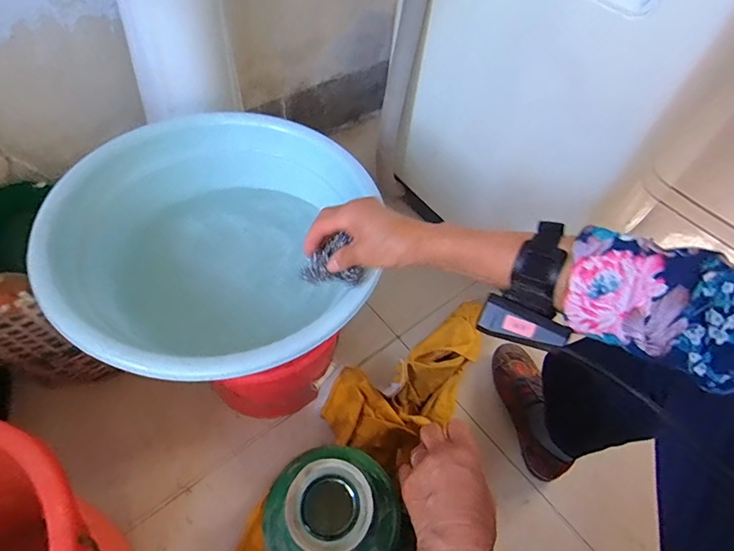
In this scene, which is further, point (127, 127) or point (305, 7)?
point (305, 7)

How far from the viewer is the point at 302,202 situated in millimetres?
658

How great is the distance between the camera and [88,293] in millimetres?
479

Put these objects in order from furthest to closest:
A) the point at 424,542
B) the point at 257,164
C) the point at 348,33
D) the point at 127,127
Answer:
the point at 348,33 → the point at 127,127 → the point at 257,164 → the point at 424,542

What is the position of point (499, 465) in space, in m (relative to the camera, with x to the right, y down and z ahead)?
(0.216, 0.309, 0.722)

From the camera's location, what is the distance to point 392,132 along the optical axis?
0.891m

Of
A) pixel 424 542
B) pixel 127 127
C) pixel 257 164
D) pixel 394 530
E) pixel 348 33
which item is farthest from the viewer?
pixel 348 33

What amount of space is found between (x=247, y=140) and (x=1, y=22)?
1.269 feet

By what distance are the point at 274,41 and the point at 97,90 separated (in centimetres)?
35.1

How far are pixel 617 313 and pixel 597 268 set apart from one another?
3.5cm

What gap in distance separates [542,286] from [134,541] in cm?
65.0

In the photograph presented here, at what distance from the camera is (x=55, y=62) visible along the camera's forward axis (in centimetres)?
68.8

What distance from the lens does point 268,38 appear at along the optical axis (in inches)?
35.26

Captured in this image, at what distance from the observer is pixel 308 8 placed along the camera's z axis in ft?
2.967

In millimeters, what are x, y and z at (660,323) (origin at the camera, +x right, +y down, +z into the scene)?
(195, 32, 295)

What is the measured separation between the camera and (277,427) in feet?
2.400

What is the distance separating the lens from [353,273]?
0.454 meters

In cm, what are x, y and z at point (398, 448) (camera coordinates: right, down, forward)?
(4.6, 25.5, 65.3)

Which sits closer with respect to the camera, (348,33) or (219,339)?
(219,339)

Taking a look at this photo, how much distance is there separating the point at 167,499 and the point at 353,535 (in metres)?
0.441

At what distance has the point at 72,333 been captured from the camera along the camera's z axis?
1.349 feet

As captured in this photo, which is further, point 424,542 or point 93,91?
point 93,91

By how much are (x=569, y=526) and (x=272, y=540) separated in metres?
0.511
